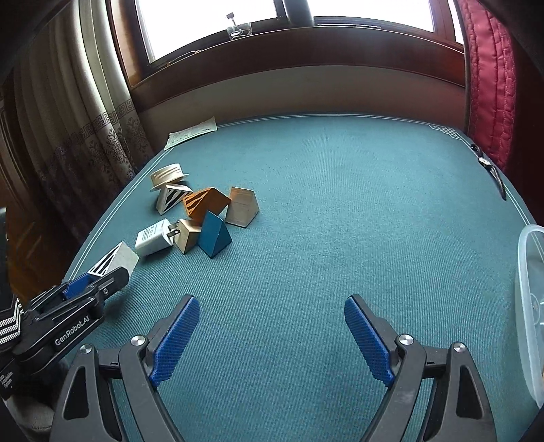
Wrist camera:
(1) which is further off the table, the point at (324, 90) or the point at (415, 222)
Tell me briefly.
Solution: Of the point at (324, 90) and the point at (415, 222), the point at (324, 90) is higher.
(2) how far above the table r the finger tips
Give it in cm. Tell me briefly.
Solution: The fingertips are 3 cm off the table.
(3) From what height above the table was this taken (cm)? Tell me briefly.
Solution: The lens's height over the table is 15 cm.
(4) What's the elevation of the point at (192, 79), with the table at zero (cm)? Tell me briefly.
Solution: Relative to the table, the height of the point at (192, 79) is 15 cm.
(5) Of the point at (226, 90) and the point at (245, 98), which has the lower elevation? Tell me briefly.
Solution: The one that's lower is the point at (245, 98).
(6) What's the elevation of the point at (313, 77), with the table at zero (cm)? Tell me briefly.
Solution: Measured up from the table, the point at (313, 77) is at 8 cm.
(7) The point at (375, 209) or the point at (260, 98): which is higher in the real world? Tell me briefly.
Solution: The one that's higher is the point at (260, 98).
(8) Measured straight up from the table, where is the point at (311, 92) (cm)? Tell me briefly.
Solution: The point at (311, 92) is 4 cm above the table.
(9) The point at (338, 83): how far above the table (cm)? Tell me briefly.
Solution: The point at (338, 83) is 7 cm above the table.
